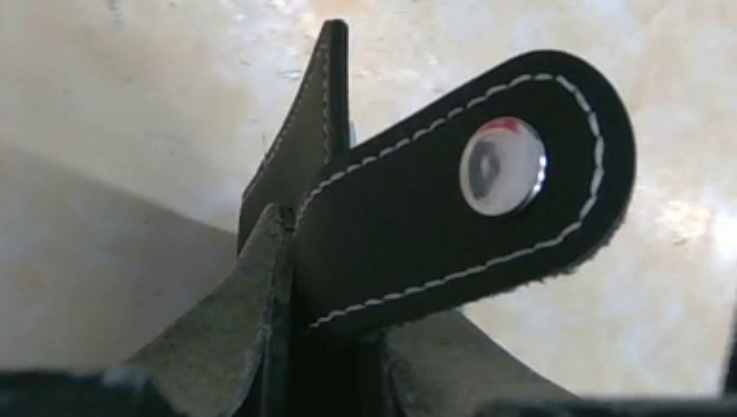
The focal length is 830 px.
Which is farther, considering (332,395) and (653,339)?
(653,339)

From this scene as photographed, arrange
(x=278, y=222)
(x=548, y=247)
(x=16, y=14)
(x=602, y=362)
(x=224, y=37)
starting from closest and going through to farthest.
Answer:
1. (x=548, y=247)
2. (x=278, y=222)
3. (x=16, y=14)
4. (x=224, y=37)
5. (x=602, y=362)

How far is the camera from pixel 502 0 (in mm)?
257

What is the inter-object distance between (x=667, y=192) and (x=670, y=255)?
0.83 inches

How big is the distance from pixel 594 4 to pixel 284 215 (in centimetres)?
17.2

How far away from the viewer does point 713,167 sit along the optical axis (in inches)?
11.47

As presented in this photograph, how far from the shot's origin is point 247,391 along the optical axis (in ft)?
0.251

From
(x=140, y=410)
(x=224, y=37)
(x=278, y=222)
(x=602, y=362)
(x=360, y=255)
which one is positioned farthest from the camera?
(x=602, y=362)

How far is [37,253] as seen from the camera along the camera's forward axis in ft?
0.657

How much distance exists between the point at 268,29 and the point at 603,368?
0.149 m

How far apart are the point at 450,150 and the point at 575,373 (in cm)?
19.7

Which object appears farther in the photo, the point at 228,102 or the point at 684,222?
the point at 684,222

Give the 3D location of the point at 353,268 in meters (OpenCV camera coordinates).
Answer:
(-0.002, 0.007, 0.097)

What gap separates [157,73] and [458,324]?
14.0cm

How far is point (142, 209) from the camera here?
0.211 m

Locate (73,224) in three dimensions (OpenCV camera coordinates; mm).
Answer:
(-73, 4, 204)

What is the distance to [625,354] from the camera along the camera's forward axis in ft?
0.898

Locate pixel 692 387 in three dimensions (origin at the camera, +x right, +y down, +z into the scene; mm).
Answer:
(106, 58, 284)

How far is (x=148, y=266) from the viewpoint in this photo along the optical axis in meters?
0.211

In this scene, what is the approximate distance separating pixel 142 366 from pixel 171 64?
0.473ft

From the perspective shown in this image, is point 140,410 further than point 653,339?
No

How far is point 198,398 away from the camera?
0.073 meters

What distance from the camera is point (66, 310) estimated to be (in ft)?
0.666
